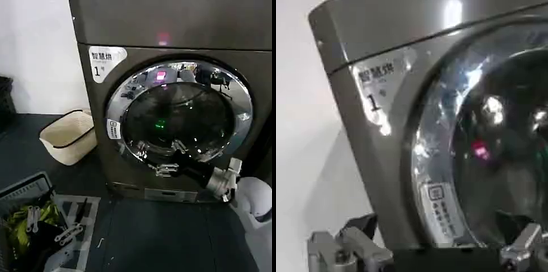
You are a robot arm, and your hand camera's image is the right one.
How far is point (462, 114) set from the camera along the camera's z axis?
1.947ft

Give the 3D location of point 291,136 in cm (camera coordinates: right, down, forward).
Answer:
(-48.0, 0.3, 128.6)

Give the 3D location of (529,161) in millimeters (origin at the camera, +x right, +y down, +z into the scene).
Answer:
(236, 52, 629)

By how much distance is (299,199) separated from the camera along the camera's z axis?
1236 millimetres

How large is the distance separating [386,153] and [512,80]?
28.6cm

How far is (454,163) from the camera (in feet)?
1.894

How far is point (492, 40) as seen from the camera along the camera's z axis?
612mm

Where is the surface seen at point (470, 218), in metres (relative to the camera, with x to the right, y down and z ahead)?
(0.106, 0.150, 0.570)

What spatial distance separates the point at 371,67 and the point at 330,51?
8.8 centimetres

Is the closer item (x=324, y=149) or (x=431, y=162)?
(x=431, y=162)

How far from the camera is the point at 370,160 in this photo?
1.909 ft

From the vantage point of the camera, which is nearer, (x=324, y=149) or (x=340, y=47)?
(x=340, y=47)

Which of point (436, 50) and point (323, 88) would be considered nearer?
point (436, 50)

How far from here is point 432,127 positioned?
1.891ft

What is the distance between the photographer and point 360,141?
59.0 centimetres

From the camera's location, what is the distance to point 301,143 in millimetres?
1286

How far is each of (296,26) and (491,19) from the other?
1.012 m

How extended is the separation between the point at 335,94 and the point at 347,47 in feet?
0.293

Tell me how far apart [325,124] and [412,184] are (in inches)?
33.29

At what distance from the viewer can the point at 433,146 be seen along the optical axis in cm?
56.8

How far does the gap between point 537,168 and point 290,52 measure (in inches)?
44.69
